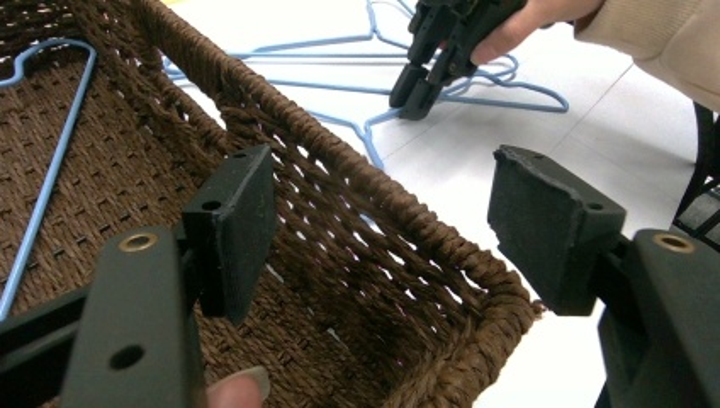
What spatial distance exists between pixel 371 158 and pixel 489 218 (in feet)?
0.598

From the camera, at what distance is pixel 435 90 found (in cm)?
30.9

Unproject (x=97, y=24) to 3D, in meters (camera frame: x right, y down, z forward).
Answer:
(-0.183, -0.125, 0.255)

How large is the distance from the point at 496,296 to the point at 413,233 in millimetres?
31

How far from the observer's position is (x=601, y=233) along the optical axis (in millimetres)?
79

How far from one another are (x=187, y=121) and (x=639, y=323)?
220 mm

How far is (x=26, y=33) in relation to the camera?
28.2cm

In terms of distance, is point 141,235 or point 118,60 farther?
point 118,60

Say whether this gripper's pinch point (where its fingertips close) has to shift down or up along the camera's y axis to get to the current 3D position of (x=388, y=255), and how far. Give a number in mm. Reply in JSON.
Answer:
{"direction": "down", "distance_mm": 23}

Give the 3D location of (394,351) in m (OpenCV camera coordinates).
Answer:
(0.015, 0.064, 0.161)

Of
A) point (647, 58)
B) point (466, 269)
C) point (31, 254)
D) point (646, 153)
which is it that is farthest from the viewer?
point (646, 153)

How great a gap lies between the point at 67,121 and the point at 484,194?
0.311m

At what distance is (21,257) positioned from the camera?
0.637 feet

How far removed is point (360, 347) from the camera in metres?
0.192

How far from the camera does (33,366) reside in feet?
0.197

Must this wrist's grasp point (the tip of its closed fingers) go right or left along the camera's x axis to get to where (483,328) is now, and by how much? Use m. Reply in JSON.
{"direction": "right", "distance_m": 0.027}

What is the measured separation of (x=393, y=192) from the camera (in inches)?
4.66

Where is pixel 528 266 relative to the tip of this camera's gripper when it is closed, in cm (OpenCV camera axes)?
(4.0, 2.1, -1.1)

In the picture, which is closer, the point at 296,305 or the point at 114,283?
the point at 114,283

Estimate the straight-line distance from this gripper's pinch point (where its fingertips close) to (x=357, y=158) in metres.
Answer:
0.022

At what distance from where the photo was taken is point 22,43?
0.935 ft

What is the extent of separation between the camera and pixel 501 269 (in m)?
0.102

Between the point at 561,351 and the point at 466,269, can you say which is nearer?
the point at 466,269

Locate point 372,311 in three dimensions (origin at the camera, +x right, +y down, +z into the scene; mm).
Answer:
(5, 46, 157)

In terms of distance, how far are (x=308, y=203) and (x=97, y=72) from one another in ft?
0.862

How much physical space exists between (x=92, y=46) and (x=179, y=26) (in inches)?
7.43

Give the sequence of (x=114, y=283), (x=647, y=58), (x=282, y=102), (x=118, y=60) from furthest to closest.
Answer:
(x=647, y=58) → (x=118, y=60) → (x=282, y=102) → (x=114, y=283)
